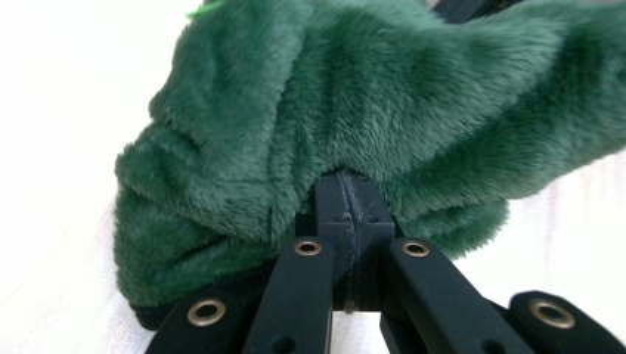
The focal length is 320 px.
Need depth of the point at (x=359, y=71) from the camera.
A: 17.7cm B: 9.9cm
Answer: B
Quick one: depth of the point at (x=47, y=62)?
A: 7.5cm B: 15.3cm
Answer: B
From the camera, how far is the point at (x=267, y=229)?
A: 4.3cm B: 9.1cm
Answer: B
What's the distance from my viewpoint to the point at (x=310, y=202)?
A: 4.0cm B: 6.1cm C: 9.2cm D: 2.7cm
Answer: C
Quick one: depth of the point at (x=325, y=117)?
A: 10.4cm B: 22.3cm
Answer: A
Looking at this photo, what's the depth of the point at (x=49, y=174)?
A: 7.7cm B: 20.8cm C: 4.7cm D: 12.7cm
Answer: D
